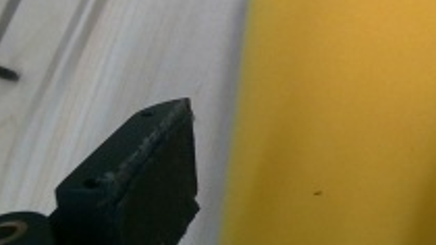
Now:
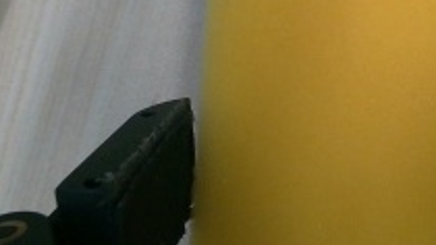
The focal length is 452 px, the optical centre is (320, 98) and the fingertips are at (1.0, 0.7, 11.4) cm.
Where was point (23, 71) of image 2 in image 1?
[103, 67]
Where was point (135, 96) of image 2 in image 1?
[184, 86]
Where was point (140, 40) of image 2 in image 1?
[189, 46]
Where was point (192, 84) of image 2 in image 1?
[228, 79]
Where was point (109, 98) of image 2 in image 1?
[164, 87]
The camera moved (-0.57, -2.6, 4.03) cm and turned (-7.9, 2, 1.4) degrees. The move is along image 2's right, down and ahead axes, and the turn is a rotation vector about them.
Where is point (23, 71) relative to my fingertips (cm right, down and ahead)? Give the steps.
Match in image 1: (103, 67)
Lens distortion: small
Corrected for the turn = (103, 67) rotated by (7.9, -2, -1.4) degrees = (77, 8)
Parallax in y = 8 − 71 = -63 px
Pixels from centre = 8 − 98 = -90 px
Depth = (focal length × move down − pixels from centre × move ahead) ÷ parallax = (452 × (-2.6) − (-90) × 4.03) ÷ (-63) = (-1175.2 − (-362.7)) ÷ (-63) = -812.5 ÷ (-63) = 12.9 cm
Right of the camera = (x − centre x) × depth ÷ focal length = (23 − 320) × 12.9 ÷ 452 = -8.5 cm
Down from the camera = (y − centre y) × depth ÷ focal length = (71 − 98) × 12.9 ÷ 452 = -0.8 cm
From the fingertips = (right, down, depth) − fingertips = (-8.5, -0.8, 12.9) − (1.0, 0.7, 11.4) = (-9.5, -1.5, 1.5) cm
Is that point where the fingertips would close? no
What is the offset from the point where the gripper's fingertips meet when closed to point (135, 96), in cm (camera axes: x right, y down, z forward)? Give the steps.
Match in image 1: (184, 86)
Lens distortion: small
Corrected for the turn = (184, 86) rotated by (7.9, -2, -1.4) degrees = (164, 26)
Parallax in y = 26 − 96 = -70 px
Pixels from centre = 26 − 98 = -72 px
Depth = (focal length × move down − pixels from centre × move ahead) ÷ parallax = (452 × (-2.6) − (-72) × 4.03) ÷ (-70) = (-1175.2 − (-290.16)) ÷ (-70) = -885.04 ÷ (-70) = 12.6 cm
Right of the camera = (x − centre x) × depth ÷ focal length = (135 − 320) × 12.6 ÷ 452 = -5.2 cm
Down from the camera = (y − centre y) × depth ÷ focal length = (96 − 98) × 12.6 ÷ 452 = -0.1 cm
From the fingertips = (right, down, depth) − fingertips = (-5.2, -0.1, 12.6) − (1.0, 0.7, 11.4) = (-6.2, -0.8, 1.2) cm
Is that point where the fingertips would close? no
